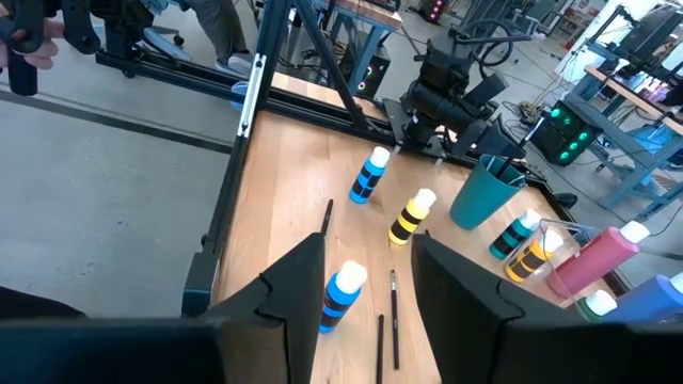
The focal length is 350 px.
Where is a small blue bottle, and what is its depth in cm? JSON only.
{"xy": [651, 304], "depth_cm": 46.8}
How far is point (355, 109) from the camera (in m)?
0.707
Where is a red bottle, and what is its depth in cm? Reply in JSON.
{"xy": [613, 246], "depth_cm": 51.7}
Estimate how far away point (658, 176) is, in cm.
339.1
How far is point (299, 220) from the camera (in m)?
0.509
